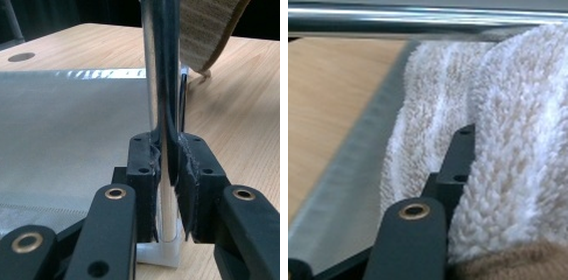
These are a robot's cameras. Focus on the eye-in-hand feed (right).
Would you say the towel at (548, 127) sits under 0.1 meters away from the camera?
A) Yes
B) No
A) Yes

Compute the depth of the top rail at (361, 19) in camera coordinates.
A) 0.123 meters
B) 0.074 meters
A) 0.123 meters

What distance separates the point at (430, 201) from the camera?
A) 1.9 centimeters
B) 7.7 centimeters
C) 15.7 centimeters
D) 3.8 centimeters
B) 7.7 centimeters

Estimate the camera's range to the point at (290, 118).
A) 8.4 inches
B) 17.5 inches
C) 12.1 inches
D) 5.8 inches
B) 17.5 inches

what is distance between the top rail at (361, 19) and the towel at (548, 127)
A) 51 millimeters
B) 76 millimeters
B) 76 millimeters

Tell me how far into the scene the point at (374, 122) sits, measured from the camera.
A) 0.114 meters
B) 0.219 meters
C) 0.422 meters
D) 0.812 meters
C) 0.422 meters

